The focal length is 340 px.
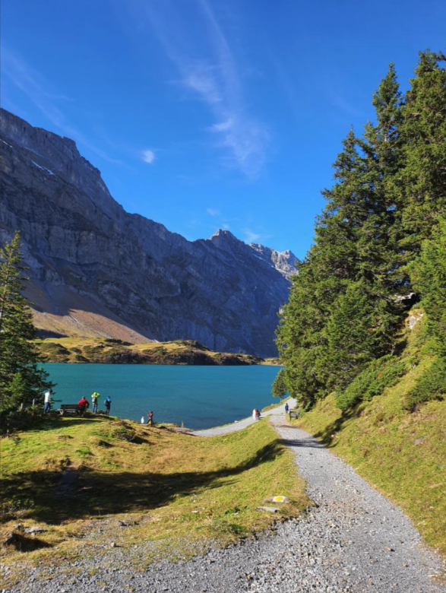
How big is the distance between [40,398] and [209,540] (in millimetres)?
26124

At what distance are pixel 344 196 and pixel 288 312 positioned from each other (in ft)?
52.9

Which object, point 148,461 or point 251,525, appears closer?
point 251,525

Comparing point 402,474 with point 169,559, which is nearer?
point 169,559

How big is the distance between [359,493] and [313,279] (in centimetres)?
2634

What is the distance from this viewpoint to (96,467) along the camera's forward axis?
75.0ft

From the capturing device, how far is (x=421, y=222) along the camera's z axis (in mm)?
24125

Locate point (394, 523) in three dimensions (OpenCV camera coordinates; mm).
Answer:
(5421, 7161, 10594)

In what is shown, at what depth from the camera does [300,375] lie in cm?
3581

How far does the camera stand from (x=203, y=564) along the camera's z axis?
791cm

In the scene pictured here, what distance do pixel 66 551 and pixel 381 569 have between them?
317 inches

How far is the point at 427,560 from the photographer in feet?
27.3

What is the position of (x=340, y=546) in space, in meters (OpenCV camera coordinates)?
(3.16, 6.75, 9.07)

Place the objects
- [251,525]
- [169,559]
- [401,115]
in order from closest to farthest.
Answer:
[169,559] < [251,525] < [401,115]

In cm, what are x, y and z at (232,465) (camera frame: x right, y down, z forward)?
(77, 1314, 2608)

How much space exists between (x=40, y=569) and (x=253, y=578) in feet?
16.4

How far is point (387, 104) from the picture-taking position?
32438mm

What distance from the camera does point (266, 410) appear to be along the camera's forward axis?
64875 mm

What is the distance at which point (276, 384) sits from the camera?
2426 inches

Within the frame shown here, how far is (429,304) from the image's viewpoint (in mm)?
16781

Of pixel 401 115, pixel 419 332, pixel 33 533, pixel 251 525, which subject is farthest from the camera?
pixel 401 115

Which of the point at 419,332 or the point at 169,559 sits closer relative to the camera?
the point at 169,559

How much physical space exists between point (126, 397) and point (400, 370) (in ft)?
223
